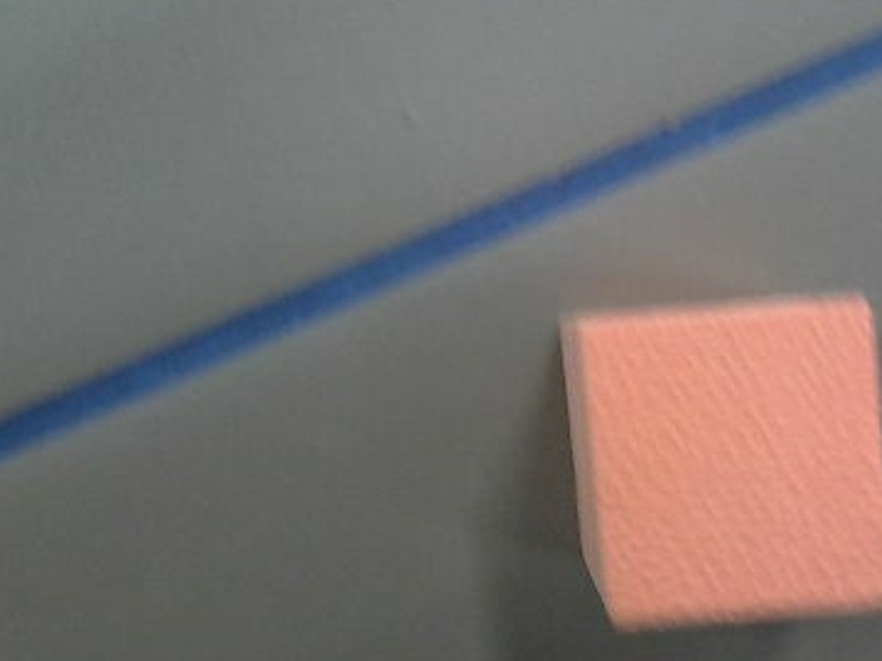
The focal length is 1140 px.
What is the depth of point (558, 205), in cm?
29.3
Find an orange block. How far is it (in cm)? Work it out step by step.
Pixel: (728, 421)
Opposite edges: (717, 304), (747, 620)
Apparent size = √((747 − 717)² + (620 − 304)²) = 317 px
Real size ≈ 6.3 cm
Depth = focal length × real size ÷ apparent size = 1140 × 6.3 ÷ 317 = 22.7 cm
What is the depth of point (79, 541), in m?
0.286
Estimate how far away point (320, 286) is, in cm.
29.0
